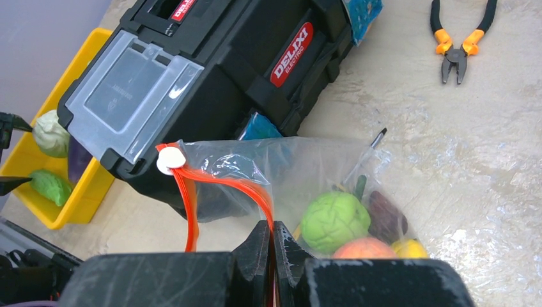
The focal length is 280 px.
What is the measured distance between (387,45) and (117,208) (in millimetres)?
530

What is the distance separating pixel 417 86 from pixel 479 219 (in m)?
0.185

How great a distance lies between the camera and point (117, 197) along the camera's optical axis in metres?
0.506

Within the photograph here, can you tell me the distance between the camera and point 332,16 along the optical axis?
293 millimetres

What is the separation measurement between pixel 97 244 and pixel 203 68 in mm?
426

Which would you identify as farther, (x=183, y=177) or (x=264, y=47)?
(x=264, y=47)

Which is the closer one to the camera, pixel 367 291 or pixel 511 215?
pixel 367 291

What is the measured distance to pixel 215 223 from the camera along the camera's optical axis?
0.419 metres

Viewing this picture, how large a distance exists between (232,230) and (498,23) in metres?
0.462

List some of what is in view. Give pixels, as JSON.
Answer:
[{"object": "zip-top bag", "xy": [307, 166]}, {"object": "red-orange zipper", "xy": [224, 180]}]

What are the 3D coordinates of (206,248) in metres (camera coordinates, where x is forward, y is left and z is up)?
(0.413, 0.104, -0.136)

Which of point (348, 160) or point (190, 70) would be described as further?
point (348, 160)

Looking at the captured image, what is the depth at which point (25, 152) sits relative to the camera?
0.557 m

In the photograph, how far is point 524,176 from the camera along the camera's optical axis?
30.4 centimetres

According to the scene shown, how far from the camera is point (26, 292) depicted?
423 mm

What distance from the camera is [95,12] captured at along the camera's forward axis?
734mm

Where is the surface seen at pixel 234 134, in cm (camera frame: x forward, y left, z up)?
(28.2, 4.2, 2.3)

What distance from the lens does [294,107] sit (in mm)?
308
